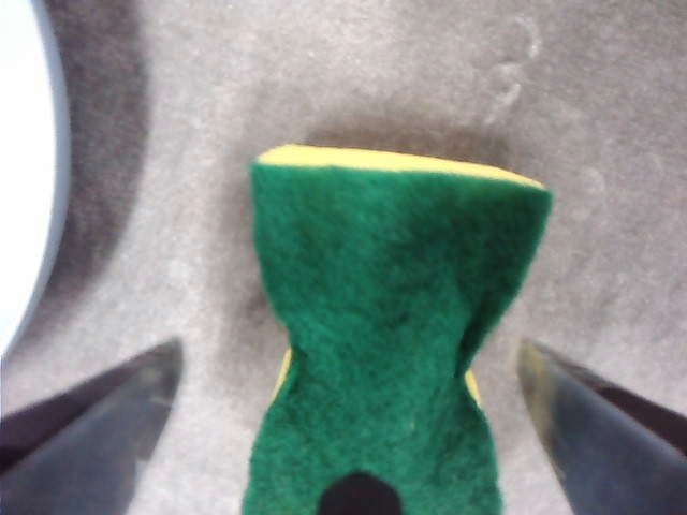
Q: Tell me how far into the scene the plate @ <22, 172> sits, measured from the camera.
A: Maybe 5.1 in.
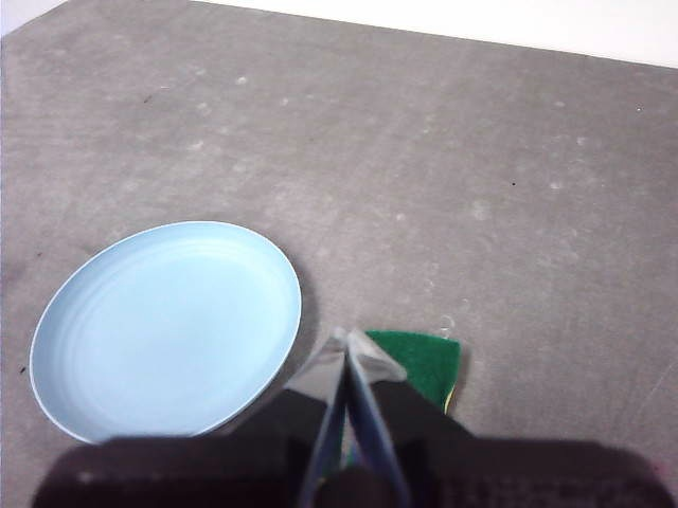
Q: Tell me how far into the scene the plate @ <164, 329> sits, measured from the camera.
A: Maybe 14.6 in.
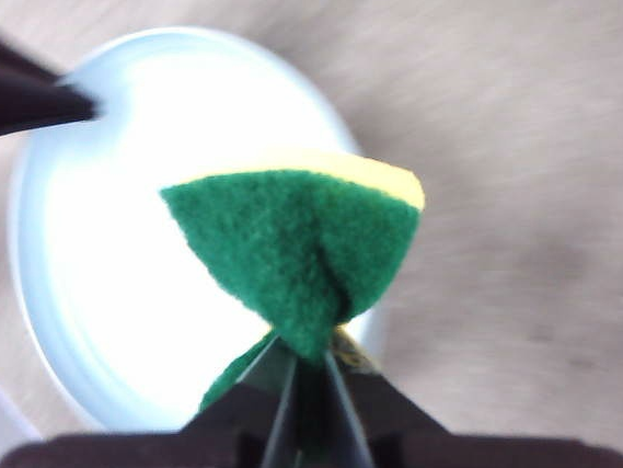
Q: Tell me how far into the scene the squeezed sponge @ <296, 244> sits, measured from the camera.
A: Maybe 4.6 in.
